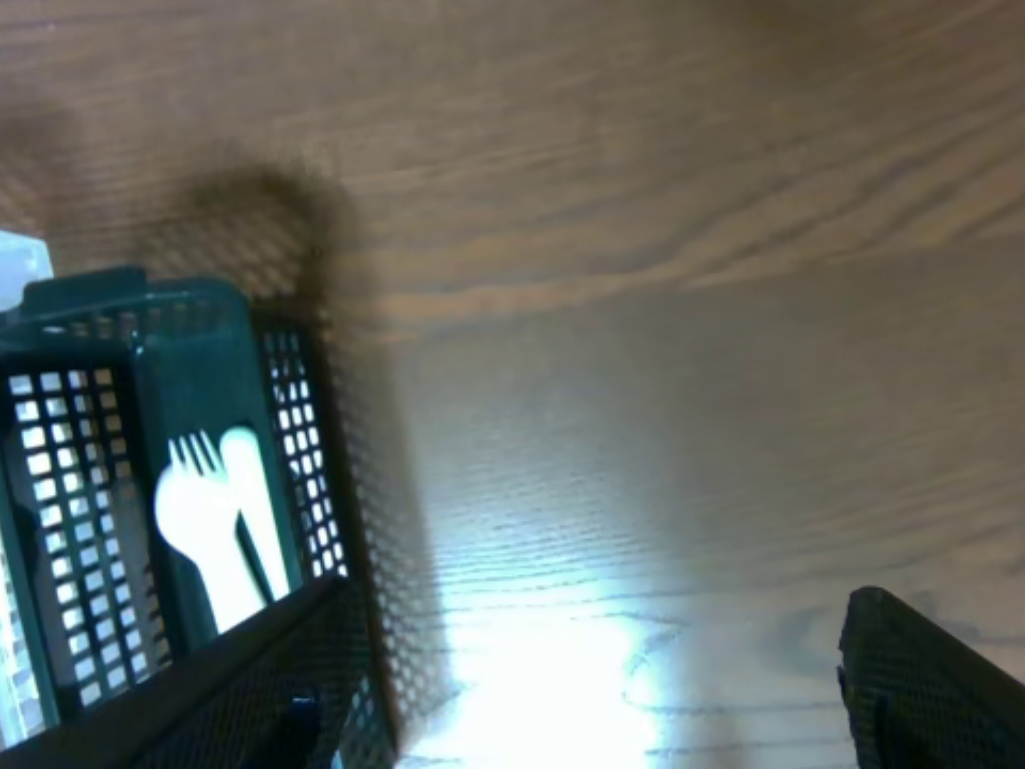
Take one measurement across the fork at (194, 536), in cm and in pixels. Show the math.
Real size ≈ 3.8 cm
Opposite edges: (171, 544), (236, 523)
Apparent size = √((236 − 171)² + (544 − 523)²) = 68 px
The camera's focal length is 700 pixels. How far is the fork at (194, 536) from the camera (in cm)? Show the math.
Depth = focal length × real size ÷ apparent size = 700 × 3.8 ÷ 68 = 39.1 cm
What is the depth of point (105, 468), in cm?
34.9
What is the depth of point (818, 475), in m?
0.367
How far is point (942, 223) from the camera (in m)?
0.354
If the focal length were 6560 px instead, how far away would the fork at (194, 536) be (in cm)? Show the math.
Depth = focal length × real size ÷ apparent size = 6560 × 3.8 ÷ 68 = 366.6 cm
